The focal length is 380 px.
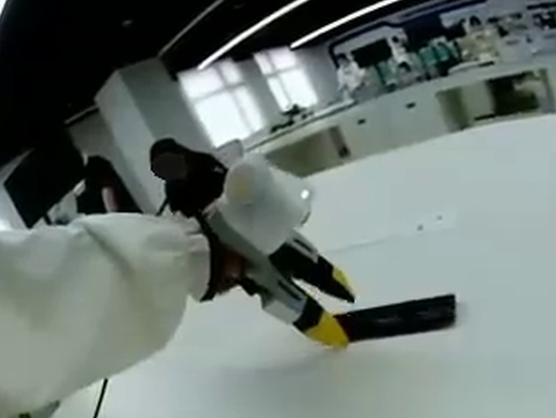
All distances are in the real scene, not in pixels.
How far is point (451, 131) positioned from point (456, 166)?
1.915 meters

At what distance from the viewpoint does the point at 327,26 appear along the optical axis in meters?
4.909

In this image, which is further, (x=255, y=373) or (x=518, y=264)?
(x=255, y=373)

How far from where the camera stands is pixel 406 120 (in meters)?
2.469

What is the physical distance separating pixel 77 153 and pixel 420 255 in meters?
1.813

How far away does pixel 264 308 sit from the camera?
339 mm

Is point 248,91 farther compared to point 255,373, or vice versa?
point 248,91

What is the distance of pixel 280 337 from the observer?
1.492 feet

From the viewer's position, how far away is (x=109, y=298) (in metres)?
0.277

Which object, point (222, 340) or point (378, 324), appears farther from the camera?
point (222, 340)

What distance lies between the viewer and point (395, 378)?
0.293 meters

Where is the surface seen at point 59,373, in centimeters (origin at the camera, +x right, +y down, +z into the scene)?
(-17.9, 11.2, 24.8)

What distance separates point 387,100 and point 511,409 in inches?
99.45

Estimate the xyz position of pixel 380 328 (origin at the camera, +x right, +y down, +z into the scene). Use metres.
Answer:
(0.102, 0.118, 0.358)

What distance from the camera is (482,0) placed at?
384.3cm

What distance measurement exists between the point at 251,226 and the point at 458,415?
0.216m

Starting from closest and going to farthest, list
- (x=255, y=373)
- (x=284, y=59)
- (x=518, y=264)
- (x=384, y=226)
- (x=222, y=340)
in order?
(x=518, y=264)
(x=255, y=373)
(x=222, y=340)
(x=384, y=226)
(x=284, y=59)

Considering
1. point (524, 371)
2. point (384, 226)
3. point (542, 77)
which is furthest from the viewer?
point (542, 77)

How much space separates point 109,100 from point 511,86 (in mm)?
3779

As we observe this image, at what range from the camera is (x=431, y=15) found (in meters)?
4.256

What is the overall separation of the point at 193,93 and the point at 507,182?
4397 millimetres

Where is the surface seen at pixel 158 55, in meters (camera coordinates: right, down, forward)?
(-1.365, -1.784, 3.960)

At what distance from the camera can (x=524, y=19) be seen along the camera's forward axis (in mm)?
3546
